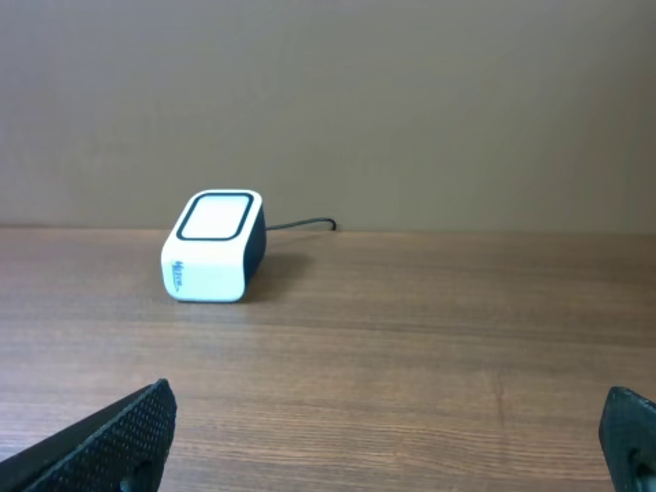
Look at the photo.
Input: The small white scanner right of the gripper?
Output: No
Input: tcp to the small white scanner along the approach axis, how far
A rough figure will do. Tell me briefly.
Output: The gripper's remaining advance to be level with the small white scanner is 14 inches.
